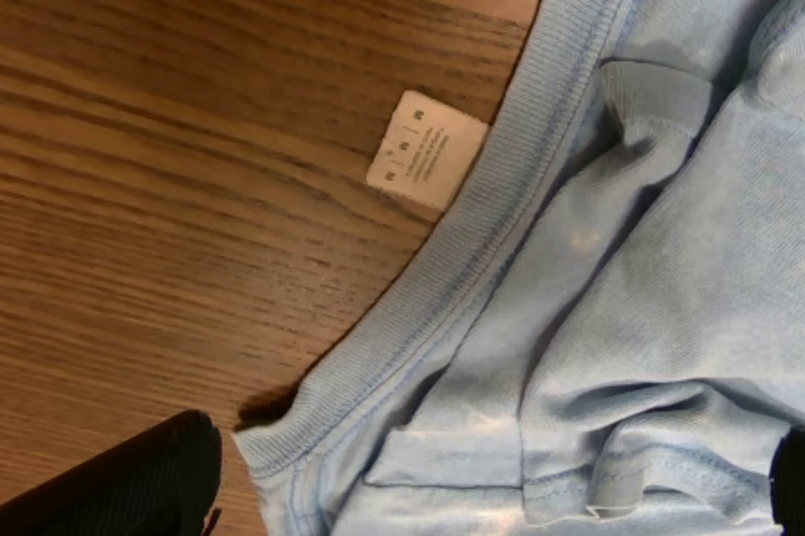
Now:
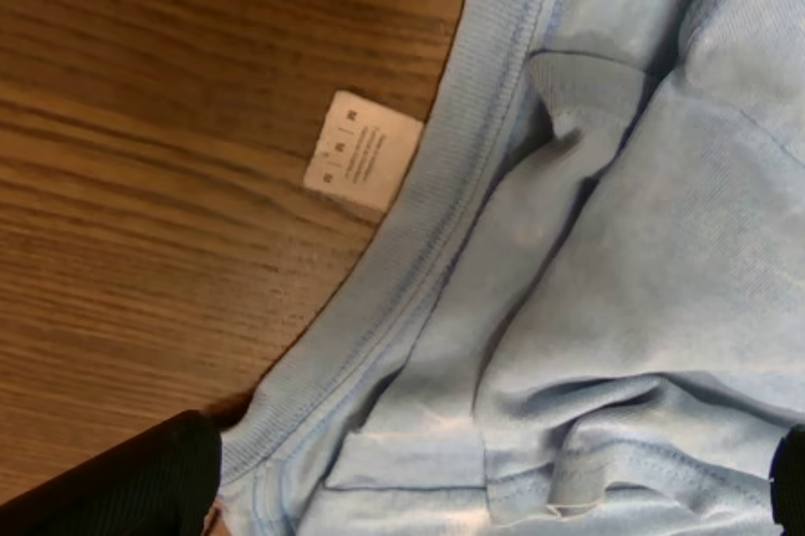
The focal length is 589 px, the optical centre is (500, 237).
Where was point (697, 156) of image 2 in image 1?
[762, 167]
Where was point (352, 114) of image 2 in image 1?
[419, 114]
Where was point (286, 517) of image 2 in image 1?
[320, 510]
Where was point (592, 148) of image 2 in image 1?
[661, 157]
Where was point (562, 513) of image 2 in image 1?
[600, 514]
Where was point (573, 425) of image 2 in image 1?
[615, 428]
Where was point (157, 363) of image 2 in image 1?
[204, 354]
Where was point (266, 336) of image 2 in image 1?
[314, 331]
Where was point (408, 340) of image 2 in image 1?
[456, 339]
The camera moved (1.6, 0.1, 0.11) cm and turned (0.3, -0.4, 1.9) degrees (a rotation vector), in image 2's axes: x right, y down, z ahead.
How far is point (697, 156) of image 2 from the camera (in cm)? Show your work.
In image 1: (762, 167)
Lens distortion: small
With the camera's turn undone = (762, 167) rotated by (-0.3, 0.4, -1.9) degrees = (764, 161)
Disparity in x = 764 - 697 = 67 px
Pixels from centre = 764 - 500 = 264 px
Depth = (focal length * move right - pixels from centre * move ahead) / disparity = (589 * 1.6 - 264 * 0.11) / 67 = (942.4 - 29.04) / 67 = 913.36 / 67 = 13.6 cm
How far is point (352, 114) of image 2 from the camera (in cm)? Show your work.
In image 1: (419, 114)
Lens distortion: small
With the camera's turn undone = (419, 114) rotated by (-0.3, 0.4, -1.9) degrees = (419, 120)
Disparity in x = 419 - 352 = 67 px
Pixels from centre = 419 - 500 = -81 px
Depth = (focal length * move right - pixels from centre * move ahead) / disparity = (589 * 1.6 - (-81) * 0.11) / 67 = (942.4 - (-8.91)) / 67 = 951.31 / 67 = 14.2 cm
